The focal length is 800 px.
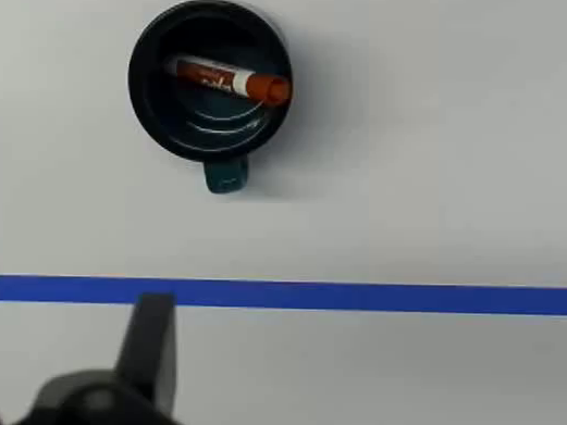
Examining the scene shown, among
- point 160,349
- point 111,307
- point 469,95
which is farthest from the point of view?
point 111,307

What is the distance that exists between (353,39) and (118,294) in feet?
0.909

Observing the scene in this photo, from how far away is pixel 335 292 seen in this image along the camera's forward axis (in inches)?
25.56

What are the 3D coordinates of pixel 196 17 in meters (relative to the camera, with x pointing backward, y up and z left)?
(-0.490, 0.119, 0.054)

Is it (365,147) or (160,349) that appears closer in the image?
(160,349)

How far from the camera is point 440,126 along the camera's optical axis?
23.67 inches

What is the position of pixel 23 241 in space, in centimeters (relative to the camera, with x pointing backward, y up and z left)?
(-64.0, -2.4, 21.2)

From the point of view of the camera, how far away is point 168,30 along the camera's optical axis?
0.492 meters

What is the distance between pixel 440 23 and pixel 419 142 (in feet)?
0.287

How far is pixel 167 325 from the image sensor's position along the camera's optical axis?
140mm

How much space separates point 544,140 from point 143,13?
30.9cm

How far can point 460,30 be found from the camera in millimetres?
578

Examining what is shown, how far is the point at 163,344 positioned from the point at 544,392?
60.3cm

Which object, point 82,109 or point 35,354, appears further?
point 35,354

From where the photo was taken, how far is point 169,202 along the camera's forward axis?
0.626m

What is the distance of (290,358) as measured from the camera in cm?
67.0

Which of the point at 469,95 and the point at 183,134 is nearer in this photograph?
the point at 183,134

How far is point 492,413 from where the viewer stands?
0.682 metres

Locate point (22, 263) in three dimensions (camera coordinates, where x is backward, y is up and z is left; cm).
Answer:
(-64.7, -4.2, 21.6)

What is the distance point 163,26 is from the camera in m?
0.490

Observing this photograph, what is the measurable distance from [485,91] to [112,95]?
275mm

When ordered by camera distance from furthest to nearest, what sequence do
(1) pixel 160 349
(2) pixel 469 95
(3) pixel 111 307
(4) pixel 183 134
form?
(3) pixel 111 307 > (2) pixel 469 95 > (4) pixel 183 134 > (1) pixel 160 349

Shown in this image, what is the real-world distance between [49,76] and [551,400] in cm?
48.2
